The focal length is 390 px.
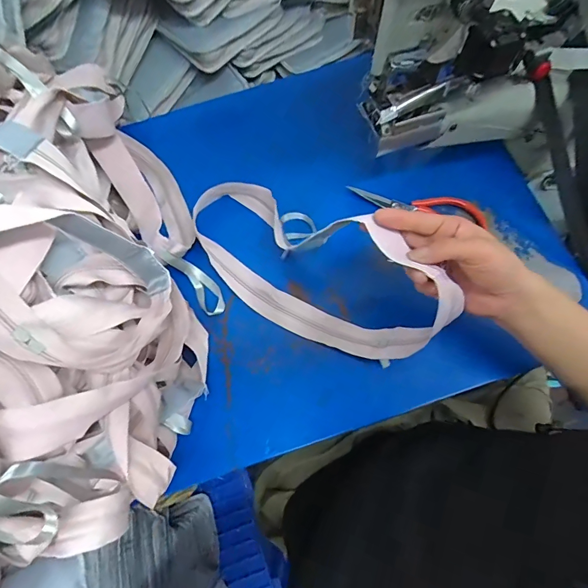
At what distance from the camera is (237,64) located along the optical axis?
2.528 ft

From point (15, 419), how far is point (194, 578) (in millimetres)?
594

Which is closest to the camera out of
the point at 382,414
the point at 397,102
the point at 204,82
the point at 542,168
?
the point at 397,102

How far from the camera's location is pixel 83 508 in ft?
1.161

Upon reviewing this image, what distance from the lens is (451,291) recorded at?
379mm

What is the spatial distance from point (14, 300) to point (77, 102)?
0.248 metres

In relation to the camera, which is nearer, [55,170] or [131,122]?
[55,170]

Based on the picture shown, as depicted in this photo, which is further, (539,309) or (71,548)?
(539,309)

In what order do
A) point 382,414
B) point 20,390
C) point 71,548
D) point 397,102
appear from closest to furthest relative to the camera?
point 20,390 → point 71,548 → point 397,102 → point 382,414

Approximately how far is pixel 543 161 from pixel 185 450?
623 mm

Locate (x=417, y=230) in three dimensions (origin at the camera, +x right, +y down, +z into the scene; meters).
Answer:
(0.126, -0.065, 0.400)

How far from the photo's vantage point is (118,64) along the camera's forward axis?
67.3 centimetres

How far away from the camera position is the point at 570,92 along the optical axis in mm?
488

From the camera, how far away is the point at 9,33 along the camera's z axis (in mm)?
528

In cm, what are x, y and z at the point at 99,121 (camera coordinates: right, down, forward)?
(-22.6, -20.0, 45.3)

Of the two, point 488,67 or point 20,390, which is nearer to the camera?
point 20,390

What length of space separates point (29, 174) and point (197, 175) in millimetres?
436

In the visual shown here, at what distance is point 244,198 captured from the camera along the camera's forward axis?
569 mm

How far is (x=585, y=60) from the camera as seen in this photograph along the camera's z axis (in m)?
0.460

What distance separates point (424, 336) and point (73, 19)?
0.729 meters

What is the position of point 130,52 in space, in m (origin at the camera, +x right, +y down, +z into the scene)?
(-0.289, -0.426, 0.689)

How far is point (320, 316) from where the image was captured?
50.7 centimetres

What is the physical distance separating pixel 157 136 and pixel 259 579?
0.880 m
